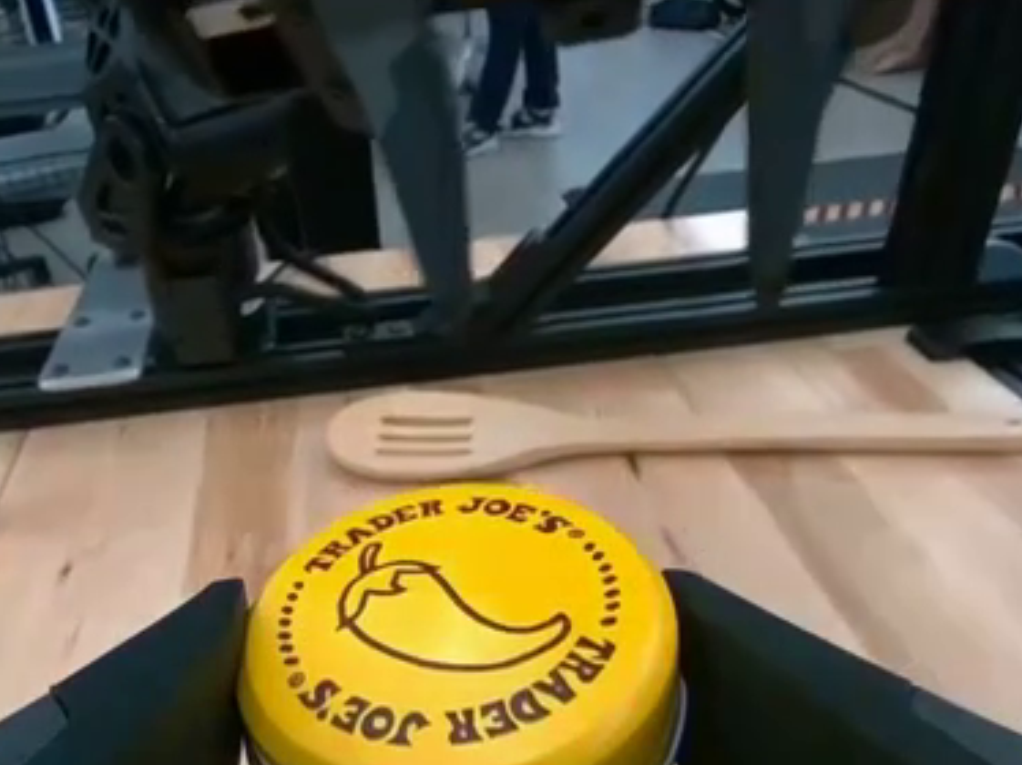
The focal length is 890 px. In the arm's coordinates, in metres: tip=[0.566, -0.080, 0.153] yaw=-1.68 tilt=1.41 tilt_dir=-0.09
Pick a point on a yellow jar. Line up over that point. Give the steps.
Yellow jar: pixel (457, 681)
Spot straight below the gripper: (463, 619)
Error right in the image ≈ -0.002 m
Error up in the image ≈ -0.021 m
Image right, in the arm's axes = (cos(yaw), sin(yaw)) = (cos(-1.68), sin(-1.68)) = (-0.109, -0.994)
Image up, in the arm's axes = (-sin(yaw), cos(yaw)) = (0.994, -0.109)
Move = error right × image right + error up × image up = -0.002 × (-0.109, -0.994) + (-0.021) × (0.994, -0.109) = (-0.021, 0.004) m
New position = tip + move = (0.566, -0.080) + (-0.021, 0.004) = (0.545, -0.076) m
Distance to move = √((-0.021)² + 0.004²) = 0.021 m
Lined up before moving (within 0.02 m)? 0.021 ≥ 0.02, so no
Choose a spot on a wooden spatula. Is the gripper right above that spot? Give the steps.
Wooden spatula: pixel (676, 438)
Spot straight below the gripper: (463, 619)
Error right in the image ≈ 0.102 m
Error up in the image ≈ 0.248 m
Image right, in the arm's axes = (cos(yaw), sin(yaw)) = (cos(-1.68), sin(-1.68)) = (-0.109, -0.994)
Image up, in the arm's axes = (-sin(yaw), cos(yaw)) = (0.994, -0.109)
Move = error right × image right + error up × image up = 0.102 × (-0.109, -0.994) + 0.248 × (0.994, -0.109) = (0.235, -0.128) m
New position = tip + move = (0.566, -0.080) + (0.235, -0.128) = (0.801, -0.208) m
Distance to move = √(0.235² + (-0.128)²) = 0.268 m
Lined up (within 0.02 m)? 0.268 ≥ 0.02, so no
